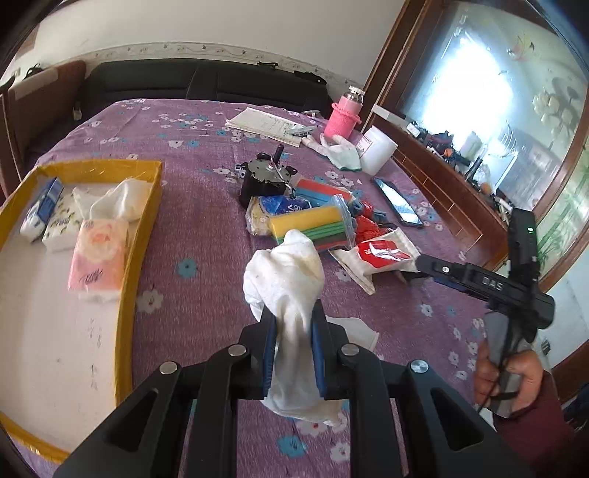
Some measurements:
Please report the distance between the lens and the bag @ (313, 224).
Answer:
0.243 m
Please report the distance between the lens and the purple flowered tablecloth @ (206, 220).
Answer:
0.252 m
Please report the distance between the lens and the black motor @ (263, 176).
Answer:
0.262 m
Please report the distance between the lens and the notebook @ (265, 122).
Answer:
0.538 m
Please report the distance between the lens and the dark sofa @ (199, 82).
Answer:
1.058 m
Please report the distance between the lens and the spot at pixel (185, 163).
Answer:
0.312 m
